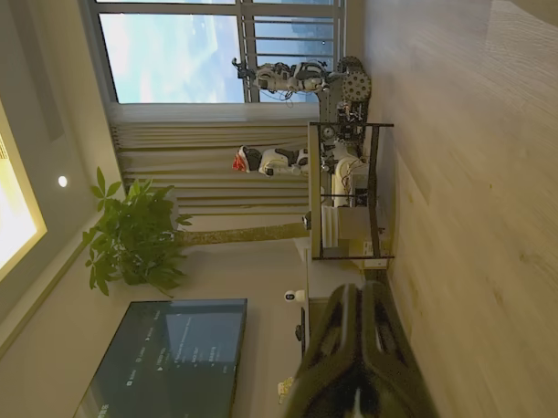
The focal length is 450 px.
Estimate the real-world distance between the point at (546, 259) and the point at (265, 204). [cm]
About 325 cm apart.

Estimate the real-world distance between the point at (84, 35) and the point at (354, 64). [cm]
About 206 cm apart.

Estimate the real-world distance between the point at (39, 300) and the point at (66, 77). [cm]
About 174 cm apart.

Say whether the point at (39, 300) sits closer to the lens than the point at (546, 259) does. True or false?
false

Is the point at (265, 204) nearer the camera than the point at (354, 64) is? True or false?
false

how far away is the point at (205, 148) from the camera in this shot
[cm]
It's roughly 396 cm from the lens.

distance camera the point at (66, 77)
[cm]
The point at (66, 77) sits about 393 cm away.

Need depth of the point at (84, 35) from the camera. [cm]
376 cm.

